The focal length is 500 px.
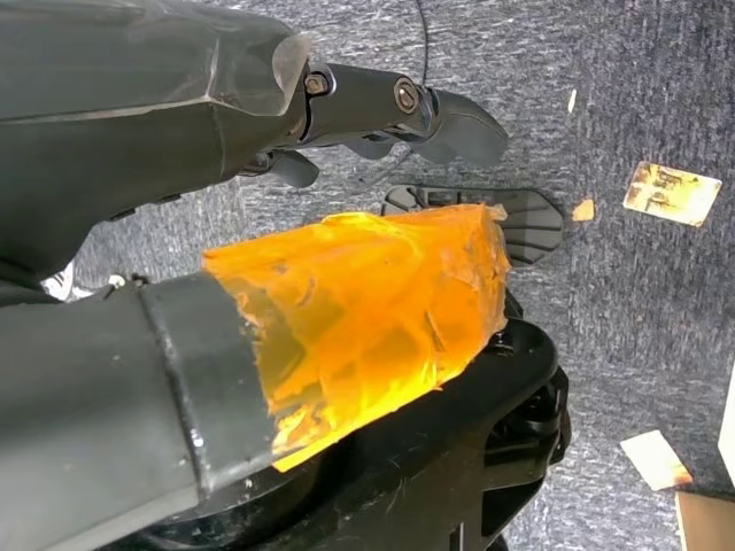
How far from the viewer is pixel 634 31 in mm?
519

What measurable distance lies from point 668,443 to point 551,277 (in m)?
0.281

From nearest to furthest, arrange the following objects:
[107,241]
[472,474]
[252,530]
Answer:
[252,530] → [472,474] → [107,241]

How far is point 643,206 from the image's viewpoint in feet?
1.873

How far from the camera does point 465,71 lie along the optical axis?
0.602m

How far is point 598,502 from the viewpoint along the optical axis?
732mm

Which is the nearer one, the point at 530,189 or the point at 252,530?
the point at 252,530

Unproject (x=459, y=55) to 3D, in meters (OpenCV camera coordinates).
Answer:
(0.112, -0.265, 0.598)

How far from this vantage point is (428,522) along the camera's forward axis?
0.674ft

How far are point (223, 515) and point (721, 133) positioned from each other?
602mm

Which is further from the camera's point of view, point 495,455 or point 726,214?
point 726,214

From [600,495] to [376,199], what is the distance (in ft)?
1.807

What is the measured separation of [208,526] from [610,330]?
1.996 ft

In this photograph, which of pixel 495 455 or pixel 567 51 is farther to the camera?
pixel 567 51

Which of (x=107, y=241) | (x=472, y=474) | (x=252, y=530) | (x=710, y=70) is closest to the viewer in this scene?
(x=252, y=530)

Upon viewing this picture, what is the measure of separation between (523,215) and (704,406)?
340mm

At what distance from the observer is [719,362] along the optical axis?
59.7 centimetres

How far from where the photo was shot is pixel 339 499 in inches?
6.75

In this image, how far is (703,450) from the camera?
0.643 metres

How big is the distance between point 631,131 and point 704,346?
0.915ft

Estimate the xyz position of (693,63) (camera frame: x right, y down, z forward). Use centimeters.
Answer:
(33.8, -22.0, 50.7)

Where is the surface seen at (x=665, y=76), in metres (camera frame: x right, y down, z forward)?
(0.317, -0.212, 0.521)

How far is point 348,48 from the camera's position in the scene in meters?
0.649
